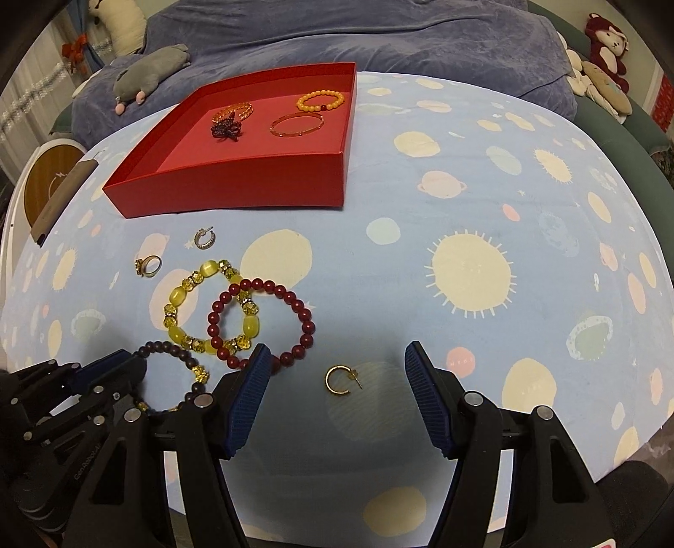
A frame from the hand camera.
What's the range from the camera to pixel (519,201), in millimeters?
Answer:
I'd estimate 192 mm.
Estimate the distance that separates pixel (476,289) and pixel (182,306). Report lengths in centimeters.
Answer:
Somewhere around 20.2 cm.
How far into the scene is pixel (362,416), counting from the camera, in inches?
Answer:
I'd say 5.0 in.
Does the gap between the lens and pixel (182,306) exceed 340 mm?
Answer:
No
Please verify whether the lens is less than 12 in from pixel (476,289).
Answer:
Yes
